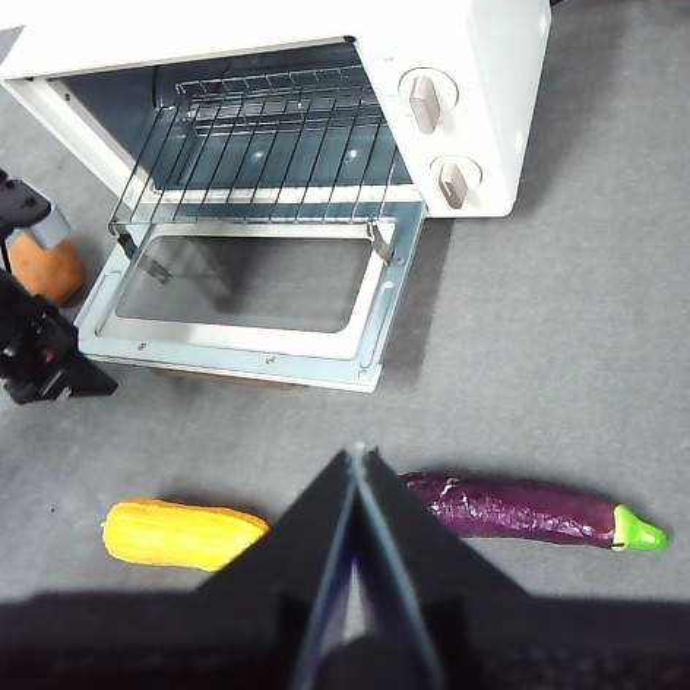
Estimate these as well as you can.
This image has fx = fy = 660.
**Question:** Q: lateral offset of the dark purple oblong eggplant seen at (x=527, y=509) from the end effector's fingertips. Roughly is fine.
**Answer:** 10 centimeters right

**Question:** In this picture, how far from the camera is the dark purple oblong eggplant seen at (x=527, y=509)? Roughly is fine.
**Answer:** ~38 centimeters

